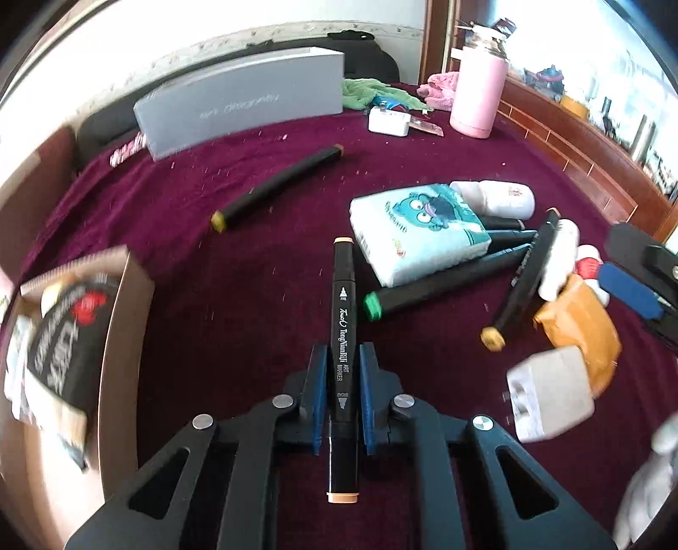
The spot at [356, 354]: more than 0.2 m from the lens or not?
A) No B) Yes
A
The spot at [278, 300]: more than 0.26 m from the lens or not?
A) No B) Yes
A
The spot at [361, 99]: more than 0.64 m from the lens or not?
A) Yes B) No
B
The spot at [242, 122]: more than 0.5 m from the lens or not?
A) Yes B) No
B
